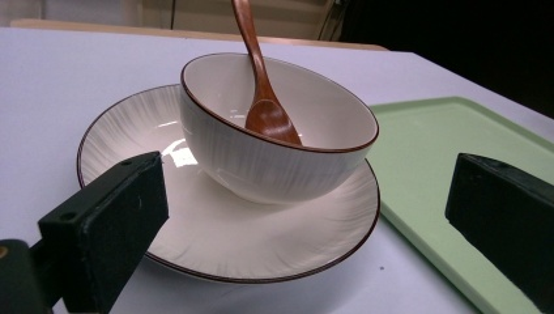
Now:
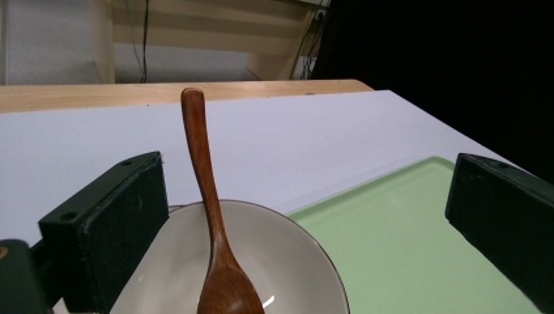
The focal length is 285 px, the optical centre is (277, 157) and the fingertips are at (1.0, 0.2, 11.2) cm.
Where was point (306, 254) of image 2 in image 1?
[341, 101]
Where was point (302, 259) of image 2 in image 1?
[337, 107]
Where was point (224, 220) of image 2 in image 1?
[266, 68]
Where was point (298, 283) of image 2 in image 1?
[332, 127]
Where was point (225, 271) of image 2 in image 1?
[267, 104]
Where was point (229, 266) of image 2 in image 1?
[270, 101]
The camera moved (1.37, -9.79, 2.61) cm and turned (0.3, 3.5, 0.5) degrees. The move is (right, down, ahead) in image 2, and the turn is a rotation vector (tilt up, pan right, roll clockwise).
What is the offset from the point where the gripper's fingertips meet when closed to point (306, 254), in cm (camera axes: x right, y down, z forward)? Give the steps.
Match in image 1: (341, 101)
Lens distortion: small
Corrected for the turn = (341, 101) rotated by (-0.3, -3.5, -0.5) degrees = (322, 103)
Shift in y = 103 - 254 = -151 px
Pixels from centre = 103 - 157 = -54 px
Depth = (focal length * move down - pixels from centre * move ahead) / shift = (285 * (-9.79) - (-54) * 2.61) / (-151) = (-2790.15 - (-140.94)) / (-151) = -2649.21 / (-151) = 17.5 cm
Right of the camera = (x - centre x) * depth / focal length = (306 - 277) * 17.5 / 285 = 1.8 cm
Down from the camera = (y - centre y) * depth / focal length = (254 - 157) * 17.5 / 285 = 6.0 cm
From the fingertips = (right, down, depth) - fingertips = (1.8, 6.0, 17.5) - (1.0, 0.2, 11.2) = (0.8, 5.8, 6.3) cm
Between the fingers? no
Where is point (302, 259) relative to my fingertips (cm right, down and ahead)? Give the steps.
Match in image 1: (337, 107)
Lens distortion: small
Corrected for the turn = (337, 107) rotated by (-0.3, -3.5, -0.5) degrees = (319, 109)
Shift in y = 109 - 259 = -150 px
Pixels from centre = 109 - 157 = -48 px
Depth = (focal length * move down - pixels from centre * move ahead) / shift = (285 * (-9.79) - (-48) * 2.61) / (-150) = (-2790.15 - (-125.28)) / (-150) = -2664.87 / (-150) = 17.8 cm
Right of the camera = (x - centre x) * depth / focal length = (302 - 277) * 17.8 / 285 = 1.6 cm
Down from the camera = (y - centre y) * depth / focal length = (259 - 157) * 17.8 / 285 = 6.4 cm
From the fingertips = (right, down, depth) - fingertips = (1.6, 6.4, 17.8) - (1.0, 0.2, 11.2) = (0.6, 6.2, 6.6) cm
Between the fingers? no
